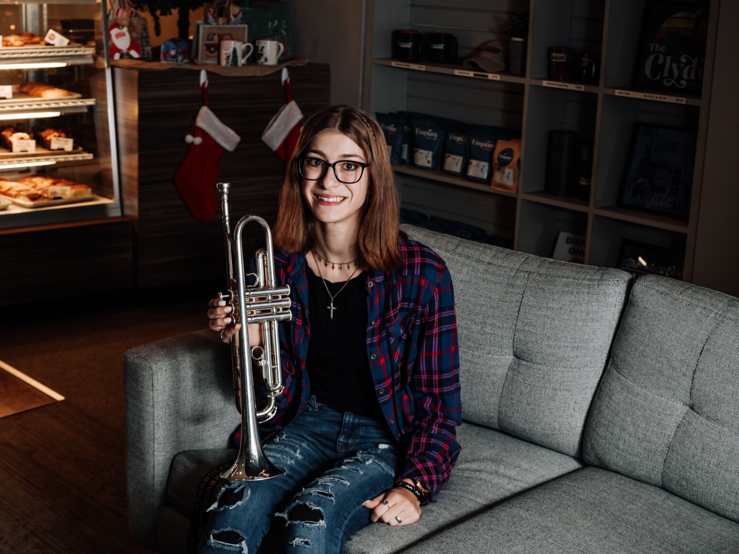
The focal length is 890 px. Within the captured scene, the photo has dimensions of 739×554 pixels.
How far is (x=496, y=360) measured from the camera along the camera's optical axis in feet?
7.22

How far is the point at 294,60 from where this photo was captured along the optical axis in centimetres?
484

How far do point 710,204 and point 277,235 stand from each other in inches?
74.7

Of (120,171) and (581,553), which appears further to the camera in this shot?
(120,171)

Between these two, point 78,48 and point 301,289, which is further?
point 78,48

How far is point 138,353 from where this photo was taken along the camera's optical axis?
212 centimetres

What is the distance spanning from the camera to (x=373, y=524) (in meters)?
1.80

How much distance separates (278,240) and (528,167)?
7.26ft

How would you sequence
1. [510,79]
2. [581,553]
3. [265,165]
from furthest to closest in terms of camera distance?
[265,165]
[510,79]
[581,553]

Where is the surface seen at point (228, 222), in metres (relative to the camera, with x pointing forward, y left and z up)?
(1.79, 0.28, 0.11)

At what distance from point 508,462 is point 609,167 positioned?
2.03 meters

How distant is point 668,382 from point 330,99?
339 centimetres

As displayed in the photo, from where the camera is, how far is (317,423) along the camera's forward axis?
202 cm

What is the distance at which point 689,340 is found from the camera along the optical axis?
1908 mm

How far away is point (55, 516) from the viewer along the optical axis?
8.92 feet

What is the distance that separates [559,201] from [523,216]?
22 centimetres

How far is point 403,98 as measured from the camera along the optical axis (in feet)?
15.9

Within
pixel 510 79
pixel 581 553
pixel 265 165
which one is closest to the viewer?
pixel 581 553

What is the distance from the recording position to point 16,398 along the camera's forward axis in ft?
11.7

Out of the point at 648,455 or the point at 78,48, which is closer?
the point at 648,455

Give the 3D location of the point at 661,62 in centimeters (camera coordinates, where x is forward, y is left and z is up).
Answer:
(357, -116, 86)

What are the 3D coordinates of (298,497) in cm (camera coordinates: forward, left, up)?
(176, 14, -43)

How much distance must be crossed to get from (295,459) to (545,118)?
2.57 metres
